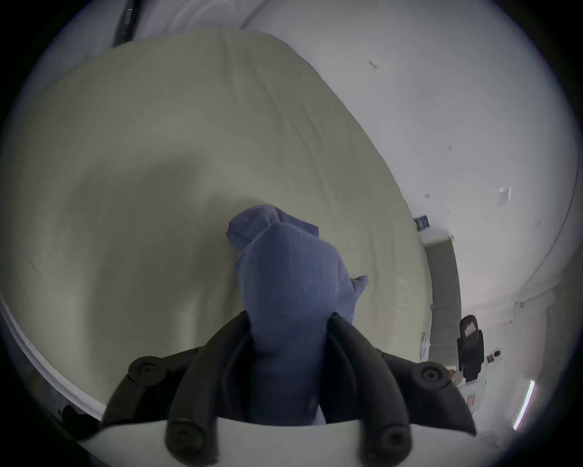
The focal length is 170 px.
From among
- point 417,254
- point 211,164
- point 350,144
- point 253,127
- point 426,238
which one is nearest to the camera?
point 211,164

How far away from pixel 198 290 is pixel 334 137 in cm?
44.6

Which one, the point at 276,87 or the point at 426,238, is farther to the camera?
the point at 426,238

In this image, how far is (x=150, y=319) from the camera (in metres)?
0.09

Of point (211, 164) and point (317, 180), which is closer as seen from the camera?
point (211, 164)

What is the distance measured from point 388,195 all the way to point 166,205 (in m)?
0.75

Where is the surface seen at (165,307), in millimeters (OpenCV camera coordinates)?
(-95, 55, 99)

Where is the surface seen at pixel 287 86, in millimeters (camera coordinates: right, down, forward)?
(-11, -358, 316)

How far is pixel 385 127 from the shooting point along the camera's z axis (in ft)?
2.52

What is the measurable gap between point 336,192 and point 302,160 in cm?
9.2

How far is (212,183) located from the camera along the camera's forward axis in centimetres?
15.1

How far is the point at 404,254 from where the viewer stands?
0.60 m

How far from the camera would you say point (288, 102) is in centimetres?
28.9

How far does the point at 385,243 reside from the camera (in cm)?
44.8

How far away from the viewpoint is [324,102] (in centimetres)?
45.3

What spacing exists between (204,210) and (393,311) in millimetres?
513

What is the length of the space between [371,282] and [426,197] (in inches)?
47.15

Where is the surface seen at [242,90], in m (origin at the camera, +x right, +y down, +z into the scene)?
(-0.081, -0.234, 0.209)

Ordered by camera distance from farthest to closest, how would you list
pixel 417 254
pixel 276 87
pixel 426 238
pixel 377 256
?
1. pixel 426 238
2. pixel 417 254
3. pixel 377 256
4. pixel 276 87

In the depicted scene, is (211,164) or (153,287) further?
(211,164)

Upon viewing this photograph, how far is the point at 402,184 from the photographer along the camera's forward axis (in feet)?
3.41

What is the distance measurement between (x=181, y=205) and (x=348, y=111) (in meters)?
0.92

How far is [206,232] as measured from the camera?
0.14m
